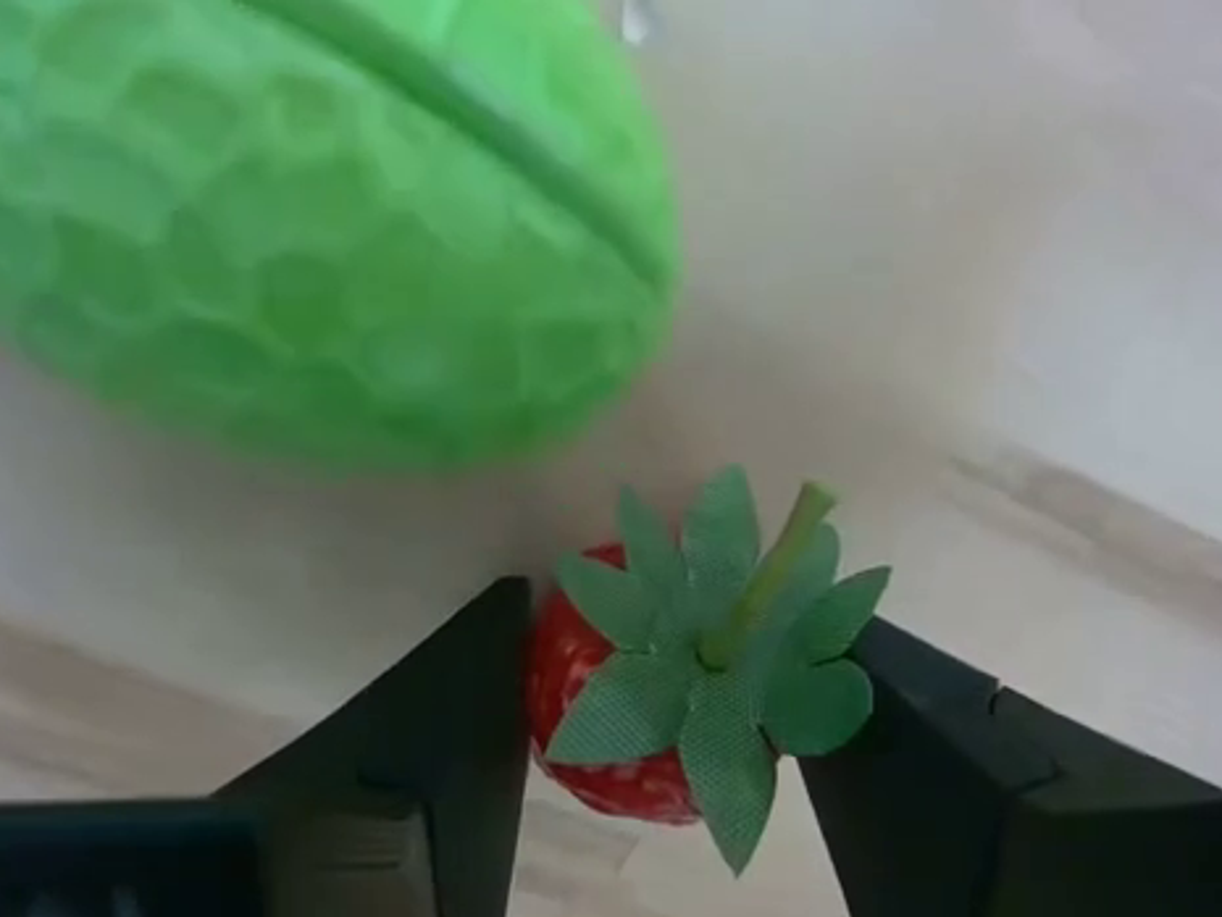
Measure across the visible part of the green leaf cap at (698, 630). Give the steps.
Physical size ≈ 3.5 cm
Endpoints: (574, 555), (859, 729)
Size in the image = √((859 − 574)² + (729 − 555)²) = 334 px
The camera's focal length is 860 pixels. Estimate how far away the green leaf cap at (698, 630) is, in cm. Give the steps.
Depth = focal length × physical size ÷ size in the image = 860 × 3.5 ÷ 334 = 9.0 cm
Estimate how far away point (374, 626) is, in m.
0.113
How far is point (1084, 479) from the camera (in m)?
0.115
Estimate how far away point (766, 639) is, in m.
0.090
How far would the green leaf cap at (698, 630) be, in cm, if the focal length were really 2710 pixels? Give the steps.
Depth = focal length × physical size ÷ size in the image = 2710 × 3.5 ÷ 334 = 28.4 cm
